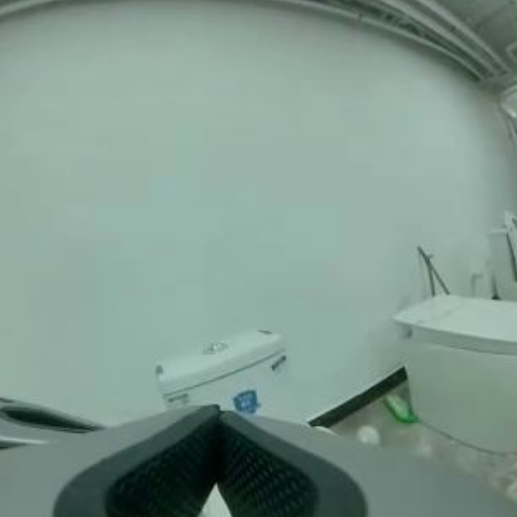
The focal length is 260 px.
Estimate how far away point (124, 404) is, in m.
0.887
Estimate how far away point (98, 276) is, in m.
0.885
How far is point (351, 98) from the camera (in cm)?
125.2
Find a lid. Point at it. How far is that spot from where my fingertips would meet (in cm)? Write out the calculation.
Where the fingertips would meet: pixel (209, 405), depth: about 10.7 cm
Lid: pixel (225, 356), depth: about 60.5 cm
Ahead = object depth - fingertip depth = 60.5 - 10.7 = 49.8 cm
Right of the fingertips: about 0.7 cm
Down from the fingertips: about 12.2 cm
Distance = sqrt(ahead^2 + right^2 + down^2) = sqrt(49.8^2 + 0.7^2 + 12.2^2) = 51.3 cm
